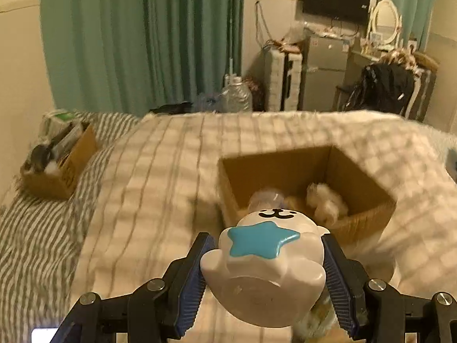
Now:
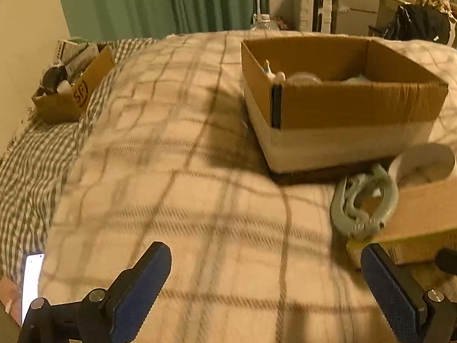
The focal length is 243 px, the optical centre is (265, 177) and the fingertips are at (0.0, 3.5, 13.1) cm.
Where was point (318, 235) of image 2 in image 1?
[283, 339]
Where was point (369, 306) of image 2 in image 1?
out of view
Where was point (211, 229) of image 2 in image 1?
out of view
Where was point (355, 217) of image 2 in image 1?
[309, 326]
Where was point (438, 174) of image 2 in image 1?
[383, 275]
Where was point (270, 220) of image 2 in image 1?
[249, 335]
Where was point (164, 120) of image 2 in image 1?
[155, 237]
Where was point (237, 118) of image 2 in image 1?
[216, 231]
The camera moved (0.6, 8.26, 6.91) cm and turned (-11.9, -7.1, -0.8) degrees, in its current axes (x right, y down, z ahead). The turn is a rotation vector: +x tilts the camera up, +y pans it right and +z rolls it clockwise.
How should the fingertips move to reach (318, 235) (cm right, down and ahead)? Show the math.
In image 1: (283, 339)
Lens distortion: too large to triangulate
Depth ≈ 18.2 cm
Right of the camera ≈ 4.2 cm
Down from the camera ≈ 4.6 cm
Offset = (right, down, depth) - fingertips = (4.2, 4.6, 18.2) - (0.0, 3.5, 13.1) = (4.2, 1.1, 5.1) cm
Between the fingers? no
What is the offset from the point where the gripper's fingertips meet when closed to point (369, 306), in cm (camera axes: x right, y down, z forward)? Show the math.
In image 1: out of view, so can't triangulate
Depth ≈ 14.5 cm
Right of the camera ≈ 7.5 cm
Down from the camera ≈ 9.3 cm
Offset = (right, down, depth) - fingertips = (7.5, 9.3, 14.5) - (0.0, 3.5, 13.1) = (7.5, 5.8, 1.4) cm
Between the fingers? no
